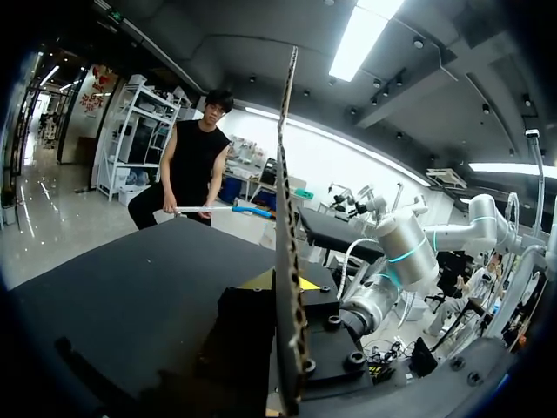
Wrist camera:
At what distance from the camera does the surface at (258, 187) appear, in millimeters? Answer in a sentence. The surface at (258, 187) has a depth from the camera of 4505 mm.
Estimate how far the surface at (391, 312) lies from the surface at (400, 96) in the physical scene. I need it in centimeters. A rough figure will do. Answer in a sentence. A straight line from the surface at (400, 96) to the surface at (391, 312) would be 312 cm long.
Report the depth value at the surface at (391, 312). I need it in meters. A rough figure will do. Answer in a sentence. The estimated depth of the surface at (391, 312) from the camera is 1.68 m.
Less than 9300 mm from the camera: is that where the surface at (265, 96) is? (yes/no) Yes.
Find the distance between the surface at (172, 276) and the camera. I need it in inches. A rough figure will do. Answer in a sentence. In this image, the depth of the surface at (172, 276) is roughly 14 in.
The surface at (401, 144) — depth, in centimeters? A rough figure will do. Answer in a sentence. The surface at (401, 144) has a depth from the camera of 431 cm.
